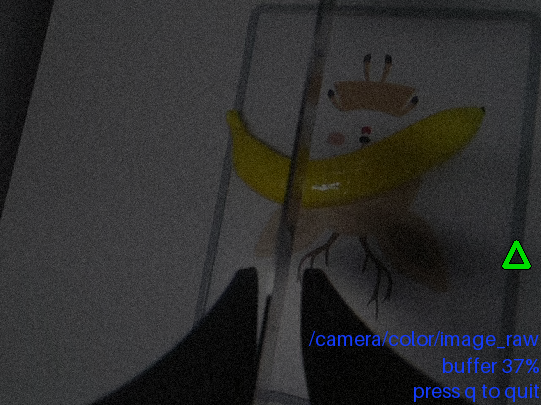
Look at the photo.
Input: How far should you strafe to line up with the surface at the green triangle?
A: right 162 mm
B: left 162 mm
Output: A
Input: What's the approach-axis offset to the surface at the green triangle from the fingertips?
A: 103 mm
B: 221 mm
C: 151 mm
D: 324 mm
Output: C
